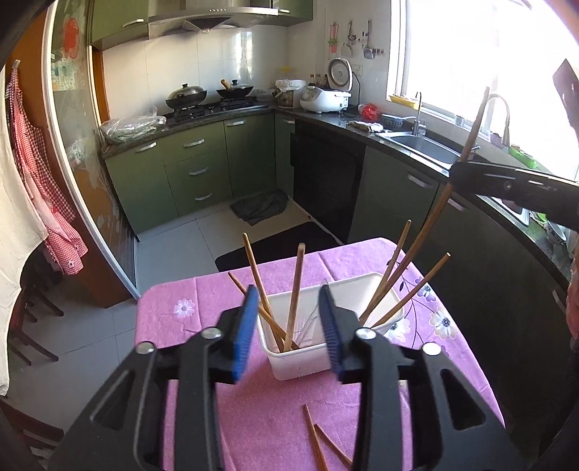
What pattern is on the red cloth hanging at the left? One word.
Checkered
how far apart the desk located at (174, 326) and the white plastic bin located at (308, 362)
The Euclidean distance from the desk located at (174, 326) to the white plastic bin located at (308, 362) measures 25.6 cm.
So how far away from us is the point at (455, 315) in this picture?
Seen from the camera, the point at (455, 315) lies at a depth of 77.2 cm.
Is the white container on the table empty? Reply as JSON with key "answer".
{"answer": "no"}
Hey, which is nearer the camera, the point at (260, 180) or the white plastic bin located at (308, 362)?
In the comparison between the point at (260, 180) and the white plastic bin located at (308, 362), the closer to the camera is the white plastic bin located at (308, 362).
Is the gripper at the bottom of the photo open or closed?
It is open
